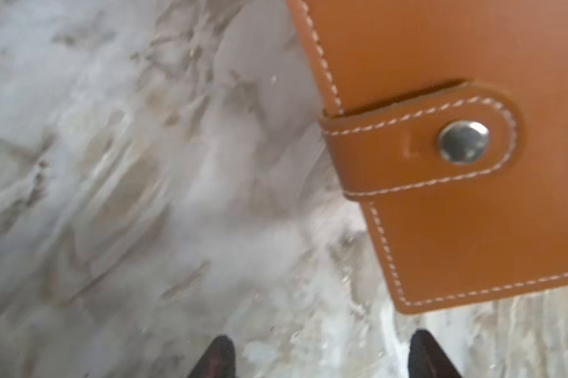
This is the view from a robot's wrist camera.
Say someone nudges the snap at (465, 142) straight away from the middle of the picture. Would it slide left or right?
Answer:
Right.
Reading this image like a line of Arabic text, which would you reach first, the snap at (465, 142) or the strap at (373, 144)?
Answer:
The snap.
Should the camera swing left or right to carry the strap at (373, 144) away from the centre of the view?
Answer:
Left.
